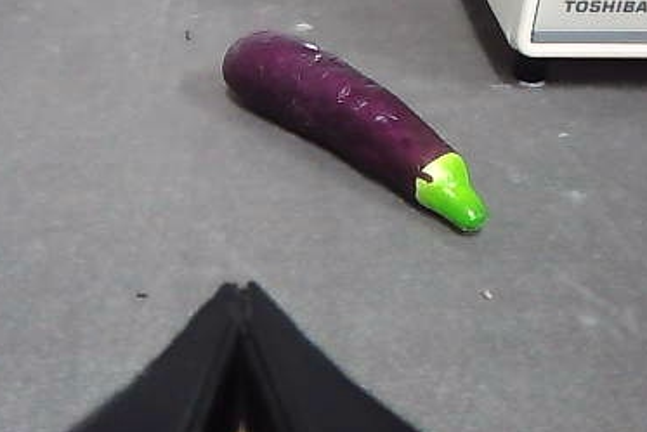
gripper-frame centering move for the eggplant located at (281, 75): right by 0.8 in / down by 1.2 in
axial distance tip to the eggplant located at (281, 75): 10.7 in
